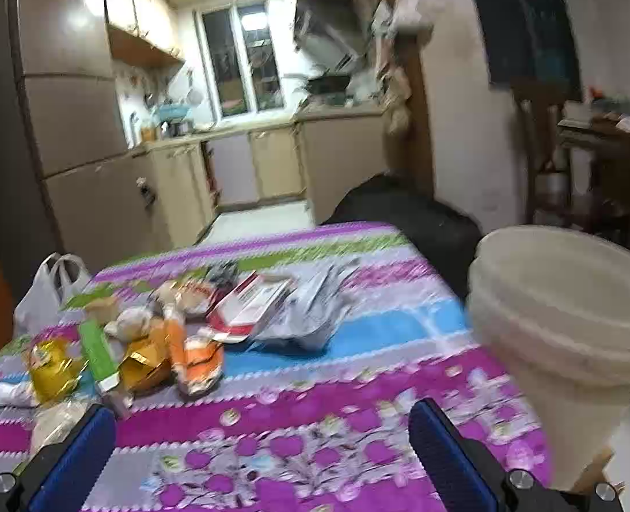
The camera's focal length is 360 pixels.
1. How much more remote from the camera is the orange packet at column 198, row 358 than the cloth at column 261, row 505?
~130 millimeters
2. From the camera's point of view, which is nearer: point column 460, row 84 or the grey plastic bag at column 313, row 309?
The grey plastic bag at column 313, row 309
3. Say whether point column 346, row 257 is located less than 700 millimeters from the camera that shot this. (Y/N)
Y
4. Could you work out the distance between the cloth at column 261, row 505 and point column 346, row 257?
~387 millimeters
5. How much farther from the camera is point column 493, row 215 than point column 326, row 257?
~1115 millimeters
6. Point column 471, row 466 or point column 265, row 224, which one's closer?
Point column 471, row 466
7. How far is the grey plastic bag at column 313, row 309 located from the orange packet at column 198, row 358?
~119 millimeters
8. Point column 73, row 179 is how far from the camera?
~956 millimeters
